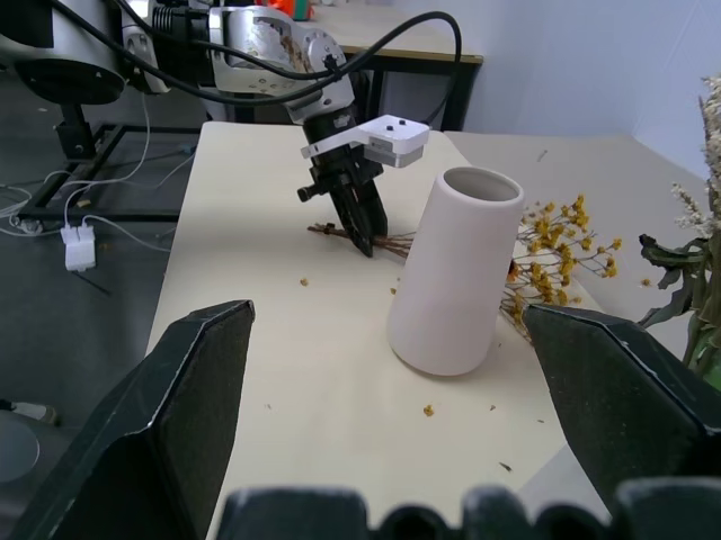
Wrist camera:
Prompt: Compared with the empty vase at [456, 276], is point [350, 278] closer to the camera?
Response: No

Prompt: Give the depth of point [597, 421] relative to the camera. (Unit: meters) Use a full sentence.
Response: The distance from the camera to point [597, 421] is 0.077 m.

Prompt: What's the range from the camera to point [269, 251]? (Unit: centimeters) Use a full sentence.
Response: The camera sees point [269, 251] at a depth of 44.3 cm.

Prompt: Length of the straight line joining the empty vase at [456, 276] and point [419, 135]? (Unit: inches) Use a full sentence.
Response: Point [419, 135] lies at a distance from the empty vase at [456, 276] of about 6.1 in.

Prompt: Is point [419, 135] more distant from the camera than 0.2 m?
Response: Yes

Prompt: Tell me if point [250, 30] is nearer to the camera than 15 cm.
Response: No

